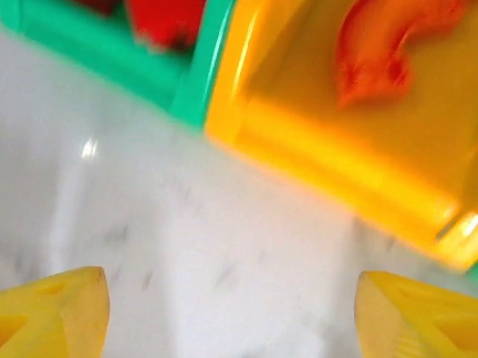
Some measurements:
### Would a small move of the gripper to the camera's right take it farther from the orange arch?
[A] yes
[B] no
[B] no

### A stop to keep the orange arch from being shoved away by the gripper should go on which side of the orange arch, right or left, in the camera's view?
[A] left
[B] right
[B] right

